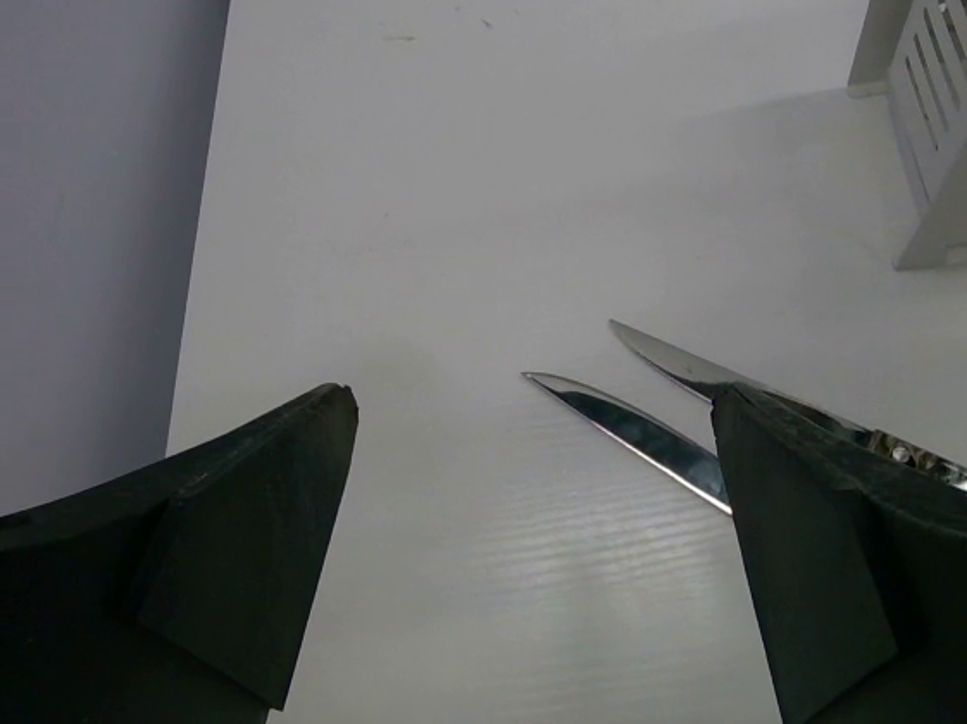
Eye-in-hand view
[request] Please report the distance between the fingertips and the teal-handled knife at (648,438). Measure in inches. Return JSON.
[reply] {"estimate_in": 5.8}
